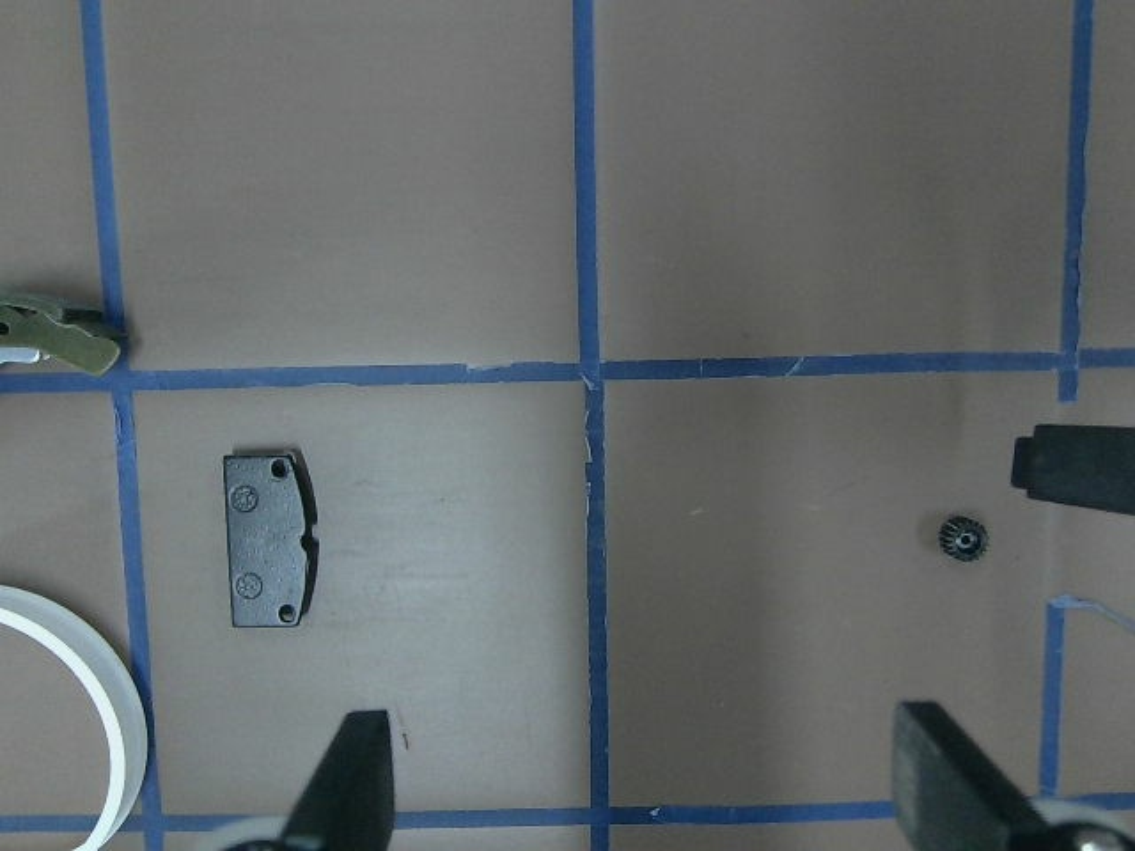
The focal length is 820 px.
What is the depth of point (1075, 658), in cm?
43.4
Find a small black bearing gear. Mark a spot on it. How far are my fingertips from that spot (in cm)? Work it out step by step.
Where the fingertips would meet: at (635, 722), depth: about 16.0 cm
Small black bearing gear: at (963, 539), depth: about 42.2 cm
Ahead = object depth - fingertip depth = 42.2 - 16.0 = 26.2 cm
Right of the fingertips: about 18.8 cm
Down from the fingertips: about 0.1 cm
Distance = sqrt(ahead^2 + right^2 + down^2) = sqrt(26.2^2 + 18.8^2 + 0.1^2) = 32.2 cm
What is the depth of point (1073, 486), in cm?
32.0
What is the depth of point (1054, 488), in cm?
32.9
